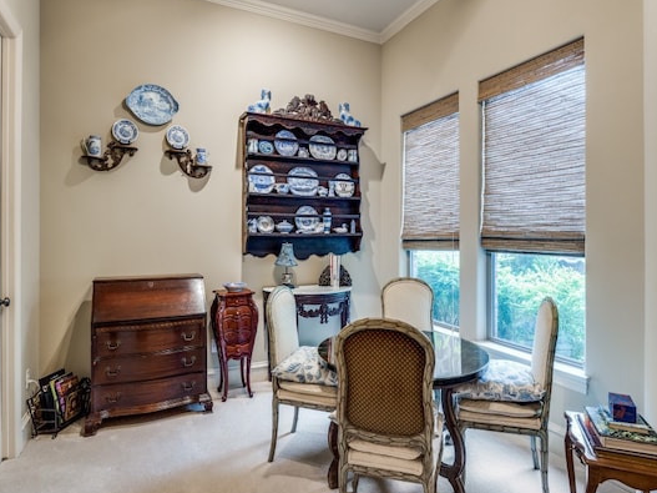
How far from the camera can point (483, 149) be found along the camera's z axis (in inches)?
123

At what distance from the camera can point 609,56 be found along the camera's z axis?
2.23 m

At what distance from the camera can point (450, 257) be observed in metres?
3.61

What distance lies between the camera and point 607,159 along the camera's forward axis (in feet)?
7.37

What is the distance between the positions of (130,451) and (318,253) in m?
2.26

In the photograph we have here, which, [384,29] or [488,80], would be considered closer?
[488,80]

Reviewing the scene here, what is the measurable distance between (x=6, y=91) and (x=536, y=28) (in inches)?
134

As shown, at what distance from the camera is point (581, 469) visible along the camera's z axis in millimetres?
2333

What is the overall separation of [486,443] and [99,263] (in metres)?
3.19

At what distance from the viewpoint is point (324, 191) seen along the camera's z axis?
405 cm

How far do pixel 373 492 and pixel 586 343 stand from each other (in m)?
1.51

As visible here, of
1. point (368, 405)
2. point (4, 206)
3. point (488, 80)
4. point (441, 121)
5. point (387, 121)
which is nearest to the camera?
point (368, 405)

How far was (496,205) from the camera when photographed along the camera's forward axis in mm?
3017

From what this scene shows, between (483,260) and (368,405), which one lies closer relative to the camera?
(368,405)

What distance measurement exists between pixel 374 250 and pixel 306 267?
0.82m

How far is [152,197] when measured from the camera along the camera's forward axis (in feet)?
11.3

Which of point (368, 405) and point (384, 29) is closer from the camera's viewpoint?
point (368, 405)

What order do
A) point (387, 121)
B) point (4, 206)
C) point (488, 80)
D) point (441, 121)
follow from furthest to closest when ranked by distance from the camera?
point (387, 121), point (441, 121), point (488, 80), point (4, 206)

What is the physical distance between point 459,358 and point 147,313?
7.08 feet

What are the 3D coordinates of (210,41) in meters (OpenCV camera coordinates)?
(-1.08, -1.87, 3.60)

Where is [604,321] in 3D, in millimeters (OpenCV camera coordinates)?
(1580, 425, 2307)

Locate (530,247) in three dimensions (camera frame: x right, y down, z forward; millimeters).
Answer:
(1389, 5, 2751)

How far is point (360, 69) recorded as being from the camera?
431 centimetres
